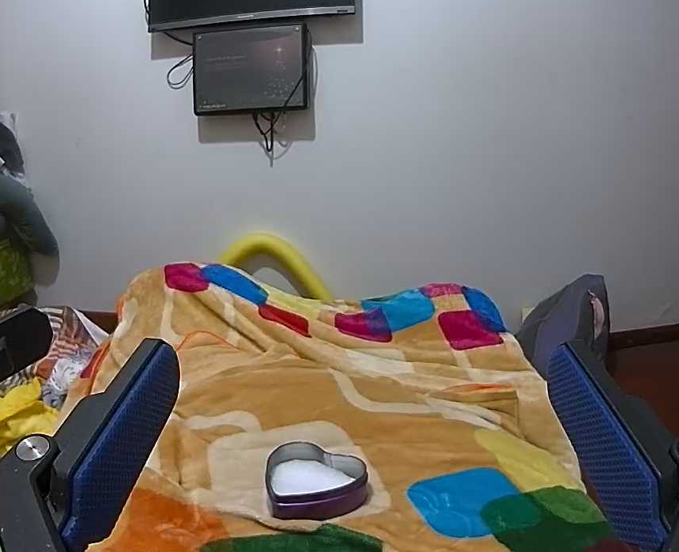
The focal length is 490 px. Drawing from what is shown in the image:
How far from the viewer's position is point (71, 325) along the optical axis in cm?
116.1

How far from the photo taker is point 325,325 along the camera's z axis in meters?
1.003

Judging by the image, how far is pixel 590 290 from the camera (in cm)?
148.1

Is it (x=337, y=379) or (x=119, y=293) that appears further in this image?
(x=119, y=293)

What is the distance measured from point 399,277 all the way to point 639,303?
3.367ft

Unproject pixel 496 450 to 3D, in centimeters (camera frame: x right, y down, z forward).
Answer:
(17.2, 19.9, 50.3)

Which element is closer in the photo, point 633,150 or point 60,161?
point 633,150

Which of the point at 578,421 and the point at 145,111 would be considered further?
the point at 145,111

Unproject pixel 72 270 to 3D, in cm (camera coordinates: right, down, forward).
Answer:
(-111.5, 0.3, 182.6)

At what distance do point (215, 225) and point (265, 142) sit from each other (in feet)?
1.159

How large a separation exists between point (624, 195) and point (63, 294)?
2308 millimetres

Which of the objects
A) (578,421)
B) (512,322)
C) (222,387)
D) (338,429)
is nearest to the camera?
(578,421)

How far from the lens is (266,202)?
1692 millimetres

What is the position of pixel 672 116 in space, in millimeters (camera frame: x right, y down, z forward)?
(1287, -577, 1491)

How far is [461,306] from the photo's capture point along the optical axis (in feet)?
3.185

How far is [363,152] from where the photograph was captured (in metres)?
1.617

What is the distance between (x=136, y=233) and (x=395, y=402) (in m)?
1.460

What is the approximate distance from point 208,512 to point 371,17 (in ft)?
5.019

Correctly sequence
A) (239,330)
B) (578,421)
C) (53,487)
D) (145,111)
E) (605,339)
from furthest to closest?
(145,111) > (605,339) > (239,330) > (578,421) > (53,487)

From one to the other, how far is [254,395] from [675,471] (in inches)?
22.39

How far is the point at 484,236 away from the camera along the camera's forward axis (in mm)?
1683

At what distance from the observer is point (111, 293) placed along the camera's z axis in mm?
1844

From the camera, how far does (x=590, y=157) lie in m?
1.569
